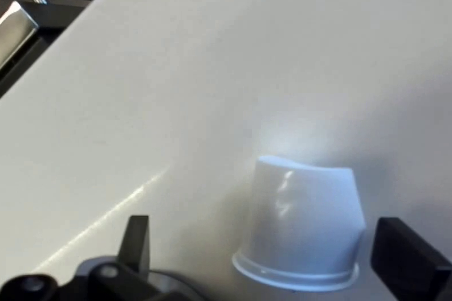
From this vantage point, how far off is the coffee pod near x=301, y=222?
0.164 m

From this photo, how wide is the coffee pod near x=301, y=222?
0.045 m

